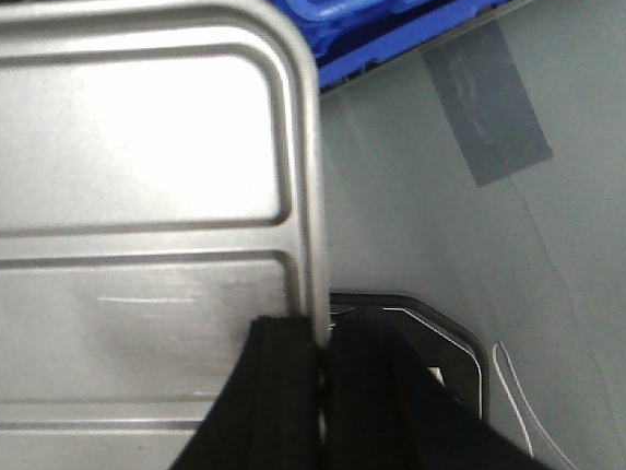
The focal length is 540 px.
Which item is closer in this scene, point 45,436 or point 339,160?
point 45,436

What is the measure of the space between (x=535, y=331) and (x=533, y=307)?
1.58 inches

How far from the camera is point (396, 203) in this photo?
3.000 feet

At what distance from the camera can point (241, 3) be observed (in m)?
0.107

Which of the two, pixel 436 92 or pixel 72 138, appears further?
pixel 436 92

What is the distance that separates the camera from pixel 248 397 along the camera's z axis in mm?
88

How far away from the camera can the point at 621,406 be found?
101.8 centimetres

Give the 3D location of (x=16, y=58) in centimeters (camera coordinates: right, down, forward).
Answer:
(-5.9, -3.5, 10.7)

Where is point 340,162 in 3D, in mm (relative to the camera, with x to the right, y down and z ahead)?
(51, -135, 991)

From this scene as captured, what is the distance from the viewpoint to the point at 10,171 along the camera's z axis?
0.376ft

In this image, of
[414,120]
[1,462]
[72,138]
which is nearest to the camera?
[72,138]

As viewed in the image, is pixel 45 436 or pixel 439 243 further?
pixel 439 243

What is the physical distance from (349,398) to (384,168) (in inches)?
33.26

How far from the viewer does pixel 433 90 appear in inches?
36.49

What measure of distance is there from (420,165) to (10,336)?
0.825 meters

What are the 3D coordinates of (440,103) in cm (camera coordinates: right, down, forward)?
(21.8, -22.6, 91.4)

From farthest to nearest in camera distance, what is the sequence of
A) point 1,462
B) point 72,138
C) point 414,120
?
1. point 414,120
2. point 1,462
3. point 72,138

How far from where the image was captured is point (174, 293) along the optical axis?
12.2cm

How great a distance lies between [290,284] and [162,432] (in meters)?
0.052

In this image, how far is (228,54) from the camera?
108 mm

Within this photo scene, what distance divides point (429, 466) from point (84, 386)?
0.312ft

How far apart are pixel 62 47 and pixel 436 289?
857 millimetres

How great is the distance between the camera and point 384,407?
8.5 cm
